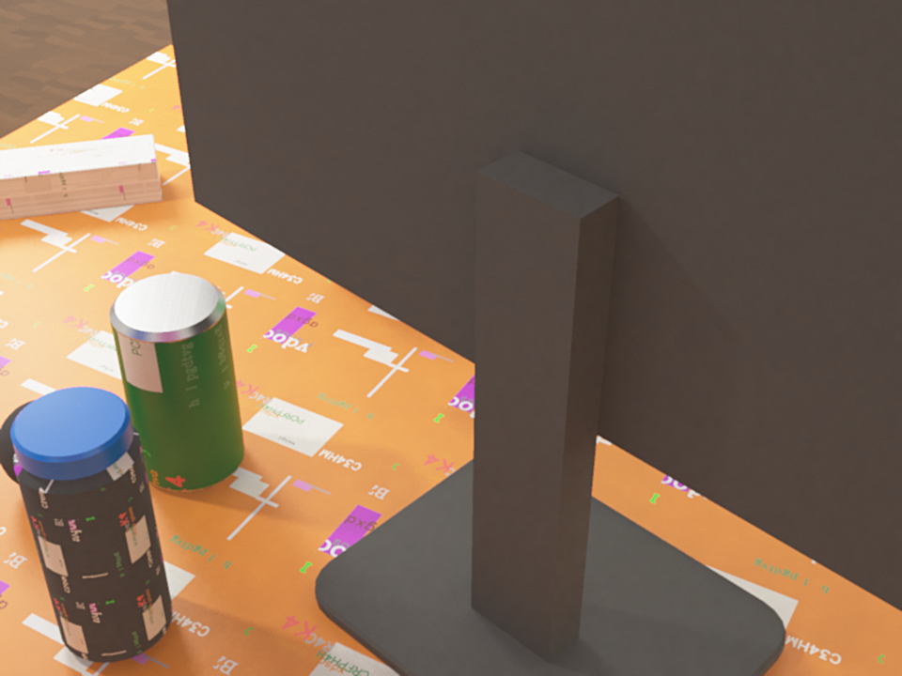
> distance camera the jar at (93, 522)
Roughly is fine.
Around 0.61 metres
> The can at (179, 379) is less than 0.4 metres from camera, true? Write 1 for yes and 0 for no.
0
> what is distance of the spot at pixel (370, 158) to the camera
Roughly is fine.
Around 0.62 metres
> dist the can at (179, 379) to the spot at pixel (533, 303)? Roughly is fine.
Around 0.26 metres
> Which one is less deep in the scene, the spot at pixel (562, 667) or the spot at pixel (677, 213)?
The spot at pixel (677, 213)
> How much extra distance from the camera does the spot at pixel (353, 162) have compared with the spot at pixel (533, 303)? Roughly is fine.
Around 0.09 metres
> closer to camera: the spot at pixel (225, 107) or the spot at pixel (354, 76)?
The spot at pixel (354, 76)
